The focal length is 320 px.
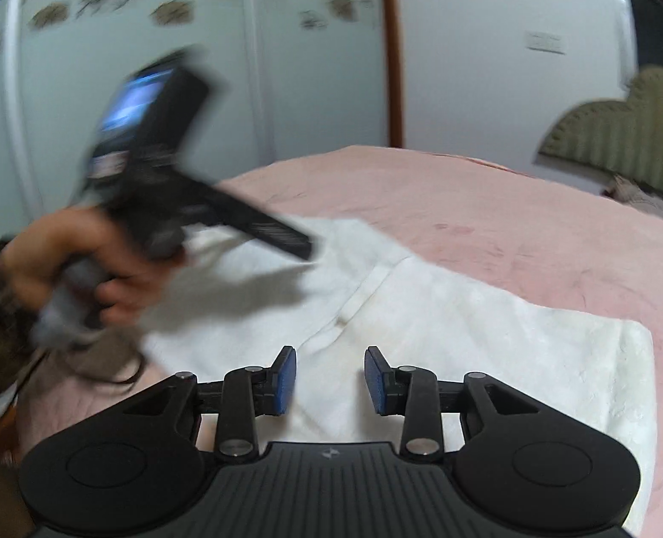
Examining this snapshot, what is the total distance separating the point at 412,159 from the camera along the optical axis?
2.112 feet

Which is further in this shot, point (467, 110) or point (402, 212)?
point (467, 110)

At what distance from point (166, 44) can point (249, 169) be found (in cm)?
52.2

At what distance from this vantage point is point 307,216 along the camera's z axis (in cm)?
39.9

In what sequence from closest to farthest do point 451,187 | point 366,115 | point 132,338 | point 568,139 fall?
point 132,338 < point 451,187 < point 568,139 < point 366,115

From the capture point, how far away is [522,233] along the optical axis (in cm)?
33.5

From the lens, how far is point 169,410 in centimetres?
6.4

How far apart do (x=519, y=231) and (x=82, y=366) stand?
478mm

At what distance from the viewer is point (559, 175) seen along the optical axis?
1.098 metres

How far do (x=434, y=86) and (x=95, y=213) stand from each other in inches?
64.38

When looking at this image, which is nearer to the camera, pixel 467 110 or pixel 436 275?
pixel 436 275

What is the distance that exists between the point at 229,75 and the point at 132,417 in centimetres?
105.9

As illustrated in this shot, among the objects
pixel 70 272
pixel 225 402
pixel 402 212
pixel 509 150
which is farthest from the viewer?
pixel 509 150

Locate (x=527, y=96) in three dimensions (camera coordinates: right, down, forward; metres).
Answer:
(0.862, -0.777, 1.049)

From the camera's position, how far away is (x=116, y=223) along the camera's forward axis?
0.457 feet

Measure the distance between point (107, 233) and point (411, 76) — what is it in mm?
1688

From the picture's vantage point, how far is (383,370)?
0.105 metres

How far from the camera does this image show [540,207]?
0.412m

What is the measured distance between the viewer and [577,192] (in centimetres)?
48.6

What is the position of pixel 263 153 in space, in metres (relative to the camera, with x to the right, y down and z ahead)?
(-0.238, -0.406, 1.046)

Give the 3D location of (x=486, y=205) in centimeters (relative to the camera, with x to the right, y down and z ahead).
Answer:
(22.5, -9.4, 41.5)

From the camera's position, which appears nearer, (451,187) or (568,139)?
(451,187)

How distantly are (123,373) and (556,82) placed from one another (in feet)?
5.265
